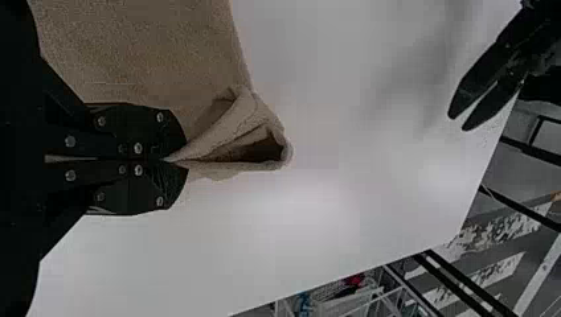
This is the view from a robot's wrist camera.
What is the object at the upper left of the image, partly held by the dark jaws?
A beige towel or cloth
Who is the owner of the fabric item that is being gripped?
The photograph does not show who owns the fabric item, so I cannot tell.
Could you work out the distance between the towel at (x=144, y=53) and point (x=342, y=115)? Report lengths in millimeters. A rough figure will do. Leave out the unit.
253
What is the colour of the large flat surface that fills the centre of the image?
The large flat surface is white.
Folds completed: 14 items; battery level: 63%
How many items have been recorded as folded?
The record states that 14 items have been folded.
